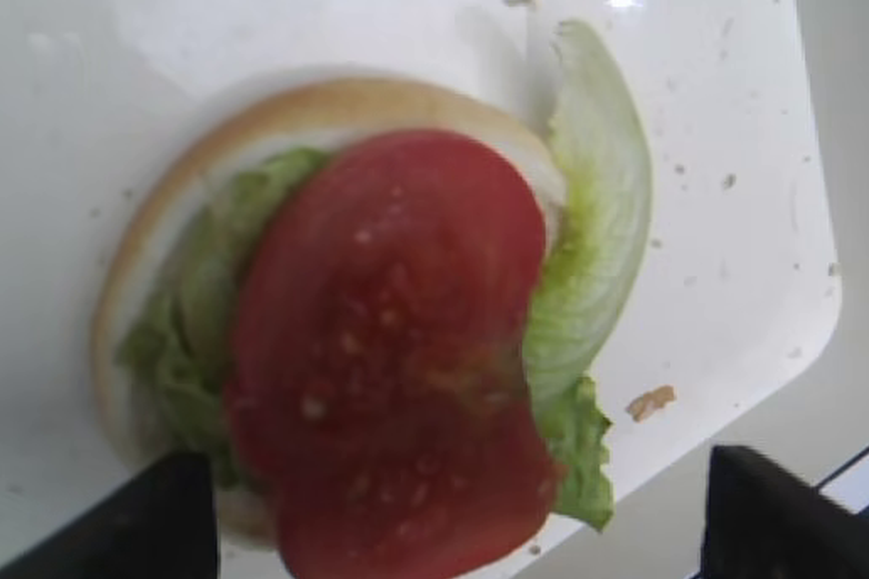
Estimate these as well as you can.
gripper-frame offset to the red tomato slice located at <378, 382>: left 14 millimetres / up 12 millimetres / forward 18 millimetres
